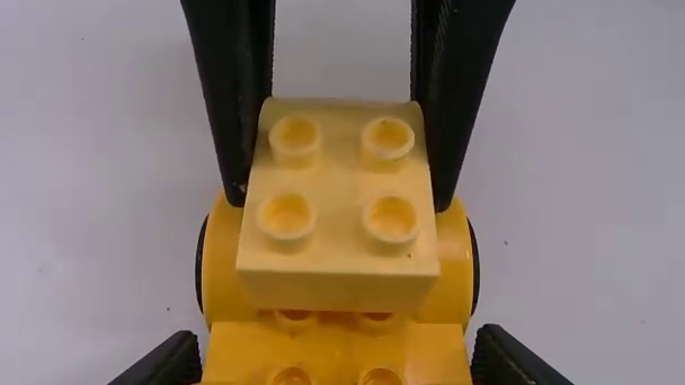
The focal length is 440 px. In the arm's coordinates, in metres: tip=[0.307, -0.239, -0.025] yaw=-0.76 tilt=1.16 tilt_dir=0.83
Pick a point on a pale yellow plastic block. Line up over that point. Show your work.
Pale yellow plastic block: pixel (338, 184)
Where the gripper would land: (336, 352)
Error right in the picture ≈ 0.003 m
Error up in the picture ≈ 0.018 m
Picture right, in the arm's axes = (cos(yaw), sin(yaw)) = (cos(-0.76), sin(-0.76)) = (0.725, -0.689)
Picture up, in the arm's axes = (-sin(yaw), cos(yaw)) = (0.689, 0.725)
Move = error right × picture right + error up × picture up = 0.003 × (0.725, -0.689) + 0.018 × (0.689, 0.725) = (0.015, 0.011) m
Target = tip + move = (0.307, -0.239) + (0.015, 0.011) = (0.322, -0.228) m
Length of the move = √(0.015² + 0.011²) = 0.019 m
Lined up before moving (within 0.02 m)? 0.019 < 0.02, so yes
